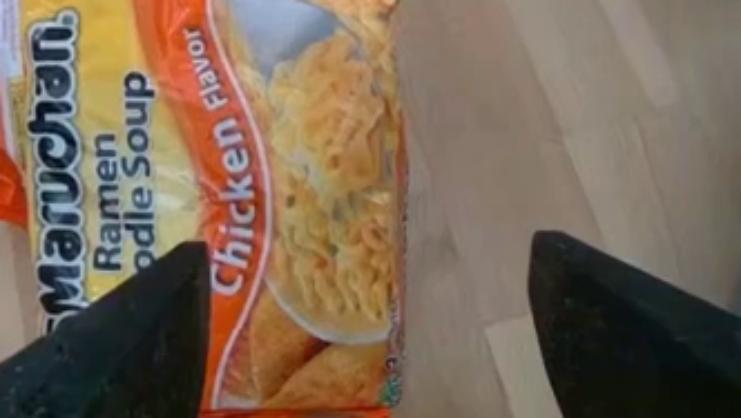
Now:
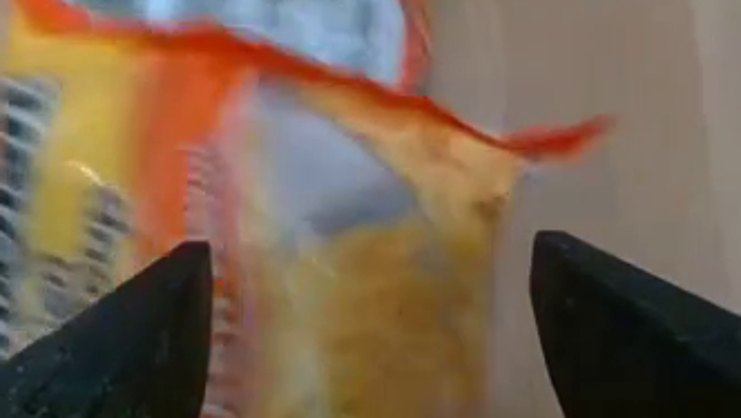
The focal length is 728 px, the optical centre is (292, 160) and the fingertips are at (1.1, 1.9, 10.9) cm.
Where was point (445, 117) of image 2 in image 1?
out of view
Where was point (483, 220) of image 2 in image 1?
[382, 22]
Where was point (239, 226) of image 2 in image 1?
[233, 72]
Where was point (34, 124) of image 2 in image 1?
[66, 46]
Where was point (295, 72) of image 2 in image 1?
out of view
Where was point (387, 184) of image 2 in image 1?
[319, 18]
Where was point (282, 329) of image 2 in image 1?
[276, 127]
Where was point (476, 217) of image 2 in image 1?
[378, 22]
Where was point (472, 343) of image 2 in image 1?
[392, 98]
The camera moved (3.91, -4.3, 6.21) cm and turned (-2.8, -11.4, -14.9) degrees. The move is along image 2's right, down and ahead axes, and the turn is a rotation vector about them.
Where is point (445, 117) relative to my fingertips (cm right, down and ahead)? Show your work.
Match in image 1: out of view, so can't triangulate
Estimated depth: about 12.8 cm
Right of the camera = (x - centre x) * depth / focal length = (445 - 292) * 12.8 / 728 = 2.7 cm
Down from the camera = (y - centre y) * depth / focal length = (117 - 160) * 12.8 / 728 = -0.8 cm
Offset = (right, down, depth) - fingertips = (2.7, -0.8, 12.8) - (1.1, 1.9, 10.9) = (1.6, -2.7, 1.9) cm
Between the fingers? no
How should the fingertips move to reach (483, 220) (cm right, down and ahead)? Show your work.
Match in image 1: (382, 22)
Lens distortion: small
Without the rotation = (382, 22) rotated by (2.8, 11.4, 14.9) degrees = (575, 26)
Shift in y = 26 - 220 = -194 px
Pixels from centre = 26 - 160 = -134 px
Depth = (focal length * move down - pixels from centre * move ahead) / shift = (728 * (-4.3) - (-134) * 6.21) / (-194) = (-3130.4 - (-832.14)) / (-194) = -2298.26 / (-194) = 11.8 cm
Right of the camera = (x - centre x) * depth / focal length = (483 - 292) * 11.8 / 728 = 3.1 cm
Down from the camera = (y - centre y) * depth / focal length = (220 - 160) * 11.8 / 728 = 1.0 cm
Offset = (right, down, depth) - fingertips = (3.1, 1.0, 11.8) - (1.1, 1.9, 10.9) = (2.0, -0.9, 0.9) cm
Between the fingers? maybe
